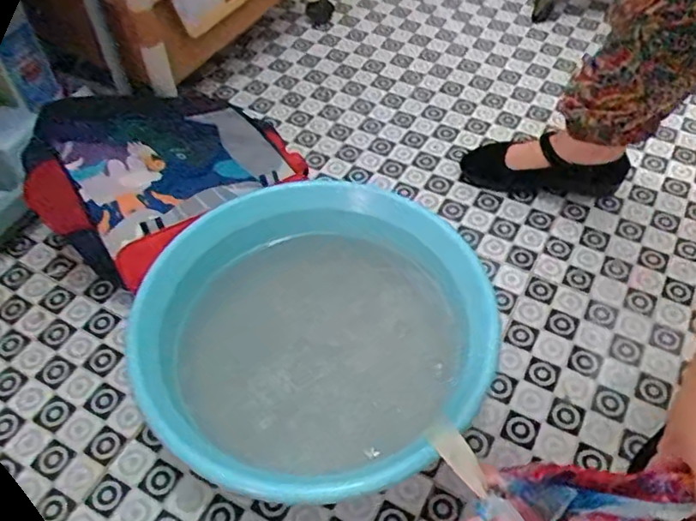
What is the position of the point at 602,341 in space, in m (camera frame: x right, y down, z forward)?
(0.298, 0.095, 0.702)

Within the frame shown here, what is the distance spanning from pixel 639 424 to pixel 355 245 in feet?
1.17

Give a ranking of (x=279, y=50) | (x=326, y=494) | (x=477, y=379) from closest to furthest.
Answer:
(x=326, y=494) → (x=477, y=379) → (x=279, y=50)

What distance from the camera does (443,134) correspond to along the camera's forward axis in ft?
3.12

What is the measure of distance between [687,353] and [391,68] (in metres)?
0.68

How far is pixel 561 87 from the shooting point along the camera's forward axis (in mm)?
1023

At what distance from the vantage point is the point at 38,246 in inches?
32.11

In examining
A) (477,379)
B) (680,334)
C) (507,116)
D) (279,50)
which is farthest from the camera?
(279,50)

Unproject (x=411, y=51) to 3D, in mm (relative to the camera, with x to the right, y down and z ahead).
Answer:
(118, -390, 1120)

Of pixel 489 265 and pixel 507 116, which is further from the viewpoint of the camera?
pixel 507 116

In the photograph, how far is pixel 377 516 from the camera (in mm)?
584

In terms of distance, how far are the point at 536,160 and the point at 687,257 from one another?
22.9 centimetres

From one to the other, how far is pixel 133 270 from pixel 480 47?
0.76 meters

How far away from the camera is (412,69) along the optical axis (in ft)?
3.51

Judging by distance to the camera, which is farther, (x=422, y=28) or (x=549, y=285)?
(x=422, y=28)

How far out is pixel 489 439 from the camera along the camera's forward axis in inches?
24.71

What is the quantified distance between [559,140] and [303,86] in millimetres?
467

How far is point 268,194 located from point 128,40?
432mm

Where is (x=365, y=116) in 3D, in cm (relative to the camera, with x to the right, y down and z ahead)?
(2.9, -23.8, 99.4)

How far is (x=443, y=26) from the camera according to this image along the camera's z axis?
1.17m

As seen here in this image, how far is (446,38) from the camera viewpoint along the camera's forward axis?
1146 mm

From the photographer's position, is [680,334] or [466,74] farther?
[466,74]

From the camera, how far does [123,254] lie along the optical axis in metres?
0.69
